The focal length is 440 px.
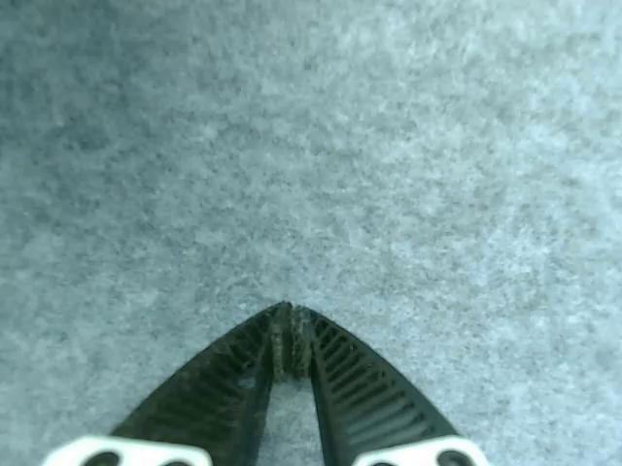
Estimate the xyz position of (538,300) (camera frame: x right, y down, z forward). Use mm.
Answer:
(60, 19, 123)

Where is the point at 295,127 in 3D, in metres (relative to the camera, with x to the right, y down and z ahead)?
(-0.007, -0.028, 0.115)

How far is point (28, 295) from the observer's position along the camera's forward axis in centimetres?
11.3

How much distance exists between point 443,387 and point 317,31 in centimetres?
10.2

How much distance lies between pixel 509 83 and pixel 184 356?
4.49 inches

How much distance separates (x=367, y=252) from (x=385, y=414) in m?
0.045

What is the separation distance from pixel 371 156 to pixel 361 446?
0.071 metres

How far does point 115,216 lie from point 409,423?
0.086 meters

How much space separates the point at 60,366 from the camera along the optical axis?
0.376 ft

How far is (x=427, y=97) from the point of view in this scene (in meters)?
0.117

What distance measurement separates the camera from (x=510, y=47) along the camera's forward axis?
0.118 m

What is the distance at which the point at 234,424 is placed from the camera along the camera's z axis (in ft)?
0.264

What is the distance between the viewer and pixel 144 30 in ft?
0.366

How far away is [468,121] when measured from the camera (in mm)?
118

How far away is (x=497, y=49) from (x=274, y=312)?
0.299 feet

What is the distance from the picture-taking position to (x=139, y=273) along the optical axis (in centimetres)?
11.5

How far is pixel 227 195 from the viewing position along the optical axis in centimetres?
11.5

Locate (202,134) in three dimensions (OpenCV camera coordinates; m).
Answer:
(-0.031, -0.026, 0.114)
